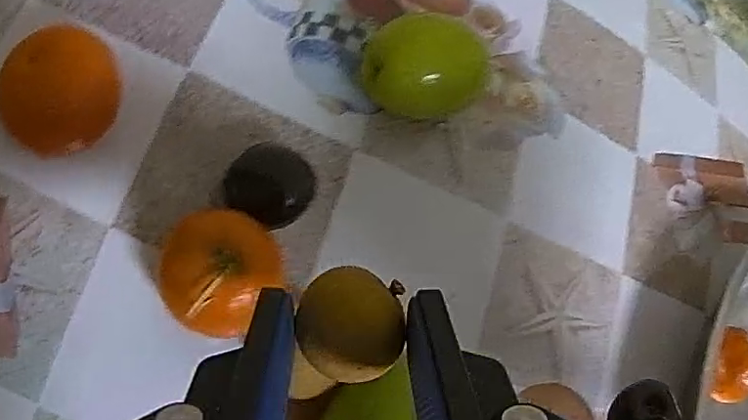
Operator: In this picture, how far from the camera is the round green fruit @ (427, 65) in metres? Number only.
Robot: 0.198
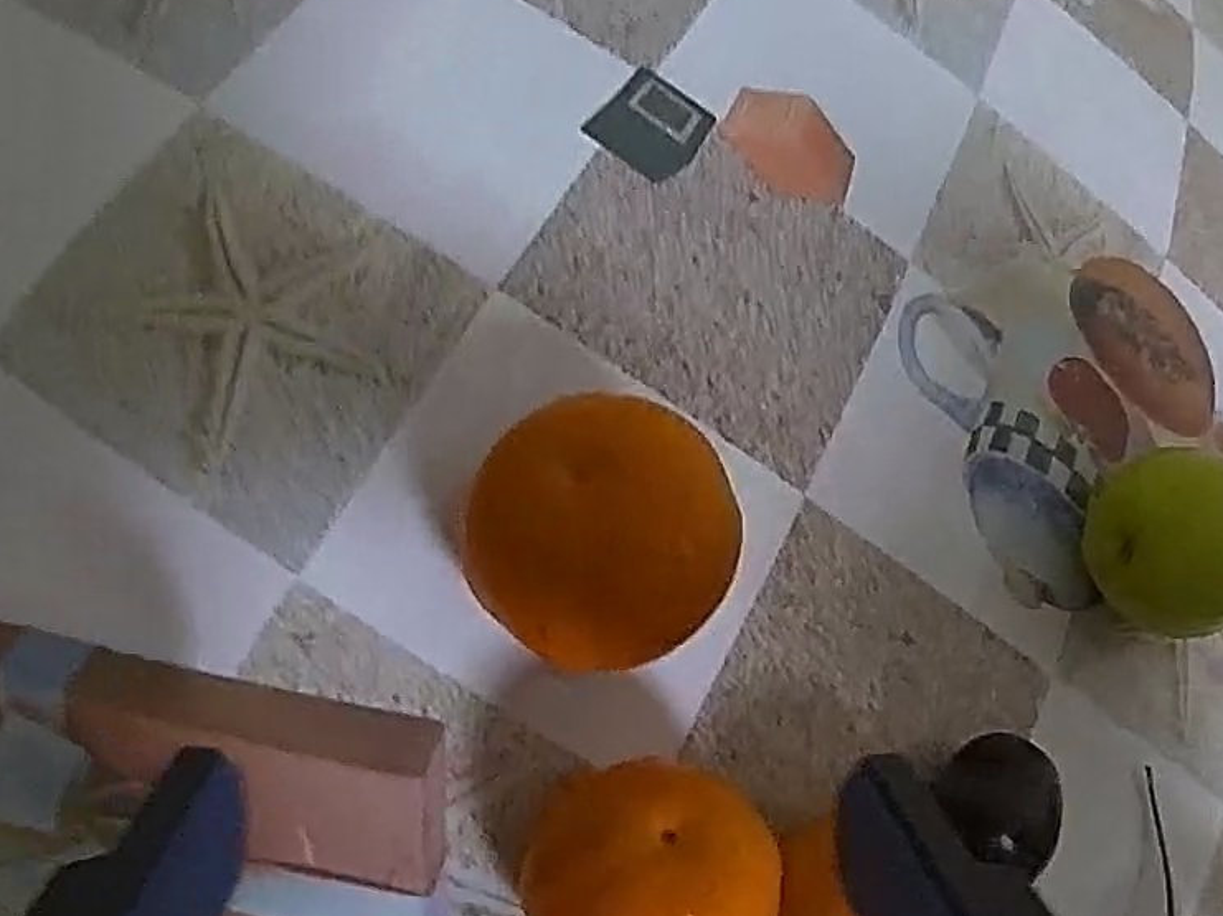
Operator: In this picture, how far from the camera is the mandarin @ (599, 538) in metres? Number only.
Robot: 0.132
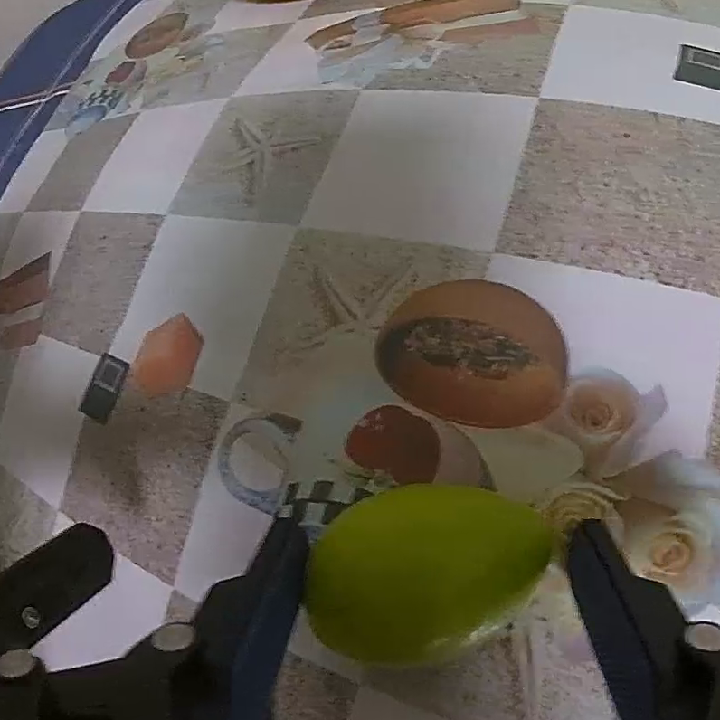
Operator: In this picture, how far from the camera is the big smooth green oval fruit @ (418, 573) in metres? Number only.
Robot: 0.102
